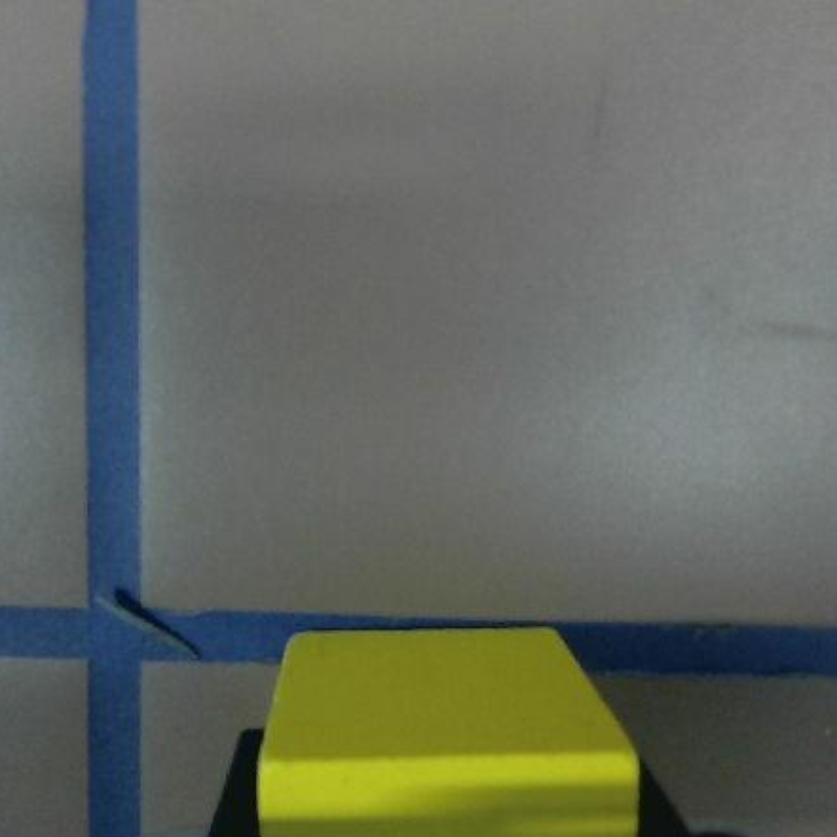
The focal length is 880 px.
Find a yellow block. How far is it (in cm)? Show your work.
Position in the image: (450, 769)
Opposite edges: (260, 769), (638, 769)
Size in pixels = 638 - 260 = 378 px
Actual size ≈ 5.5 cm
Distance from the camera = focal length × actual size / size in pixels = 880 × 5.5 / 378 = 12.8 cm
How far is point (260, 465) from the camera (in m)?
0.174
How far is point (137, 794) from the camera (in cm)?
18.0
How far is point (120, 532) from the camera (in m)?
0.176
